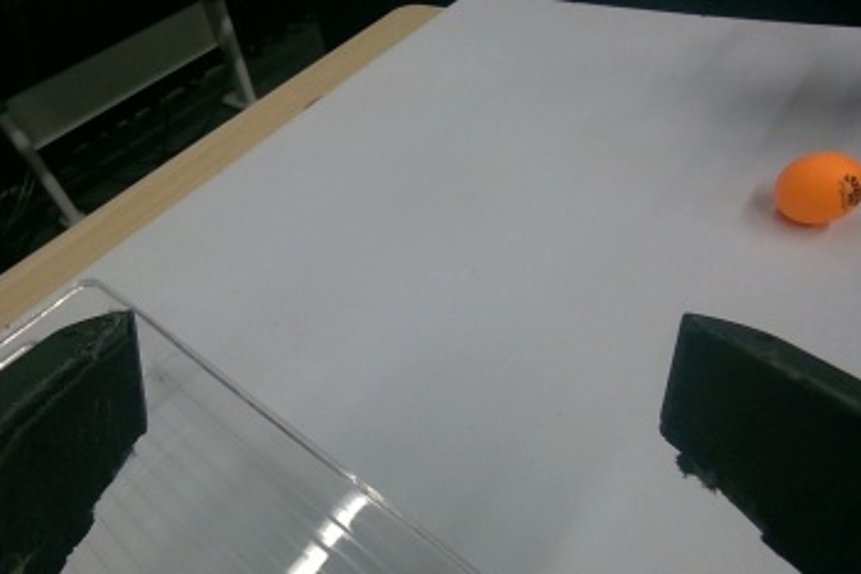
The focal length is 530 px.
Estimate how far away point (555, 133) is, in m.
0.415
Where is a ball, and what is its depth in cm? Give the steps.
Pixel: (822, 187)
Edge pixels: (819, 153), (819, 226)
Apparent size = 226 - 153 = 73 px
Real size ~ 4.1 cm
Depth = focal length * real size / apparent size = 530 * 4.1 / 73 = 29.8 cm
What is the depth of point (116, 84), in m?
1.677
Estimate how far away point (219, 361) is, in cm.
32.0
